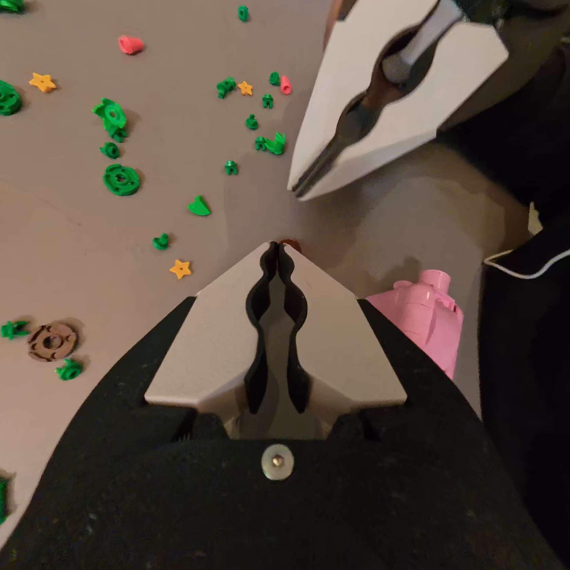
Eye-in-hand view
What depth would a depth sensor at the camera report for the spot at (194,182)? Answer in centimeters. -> 15.6 cm
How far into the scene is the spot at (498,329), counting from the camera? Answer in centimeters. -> 21.2 cm
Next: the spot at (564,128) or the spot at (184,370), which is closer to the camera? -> the spot at (184,370)
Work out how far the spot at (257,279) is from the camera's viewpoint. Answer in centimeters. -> 10.5 cm
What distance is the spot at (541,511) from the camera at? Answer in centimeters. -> 16.9 cm
